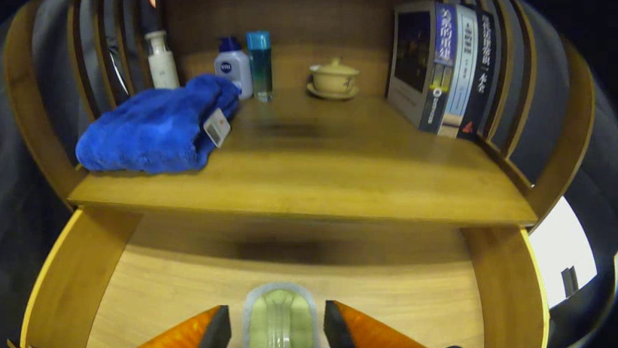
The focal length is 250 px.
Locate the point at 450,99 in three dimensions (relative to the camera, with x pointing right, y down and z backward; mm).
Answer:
(208, -133, -303)

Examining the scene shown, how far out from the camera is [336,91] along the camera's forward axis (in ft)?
1.361

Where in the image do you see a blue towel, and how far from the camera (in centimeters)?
(157, 130), 20.7 centimeters

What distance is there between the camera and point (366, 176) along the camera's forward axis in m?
0.240

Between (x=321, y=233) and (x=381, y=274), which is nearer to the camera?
(x=381, y=274)

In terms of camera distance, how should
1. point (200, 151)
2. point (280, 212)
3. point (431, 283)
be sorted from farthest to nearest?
point (431, 283) → point (200, 151) → point (280, 212)

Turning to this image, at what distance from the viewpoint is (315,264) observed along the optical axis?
288mm

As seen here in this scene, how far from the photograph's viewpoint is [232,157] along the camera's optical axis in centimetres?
26.3

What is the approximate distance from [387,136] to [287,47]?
29.5 cm

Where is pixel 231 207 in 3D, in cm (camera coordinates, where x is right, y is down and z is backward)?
(-6.5, 3.1, -19.8)

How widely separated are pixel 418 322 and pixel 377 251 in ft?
0.402

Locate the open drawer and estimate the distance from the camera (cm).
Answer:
(150,285), 23.8 cm

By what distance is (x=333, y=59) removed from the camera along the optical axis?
40.4 centimetres

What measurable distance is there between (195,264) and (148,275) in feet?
0.235

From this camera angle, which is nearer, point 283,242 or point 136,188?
point 136,188

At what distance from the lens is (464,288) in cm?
25.3

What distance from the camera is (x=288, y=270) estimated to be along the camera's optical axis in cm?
27.8

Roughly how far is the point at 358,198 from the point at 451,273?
211 millimetres

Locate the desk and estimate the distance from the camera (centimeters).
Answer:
[315, 179], 23.3 centimeters

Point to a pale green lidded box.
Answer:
(281, 337)

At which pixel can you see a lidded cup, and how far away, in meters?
[333,77], 0.398 meters

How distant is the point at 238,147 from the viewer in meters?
0.282
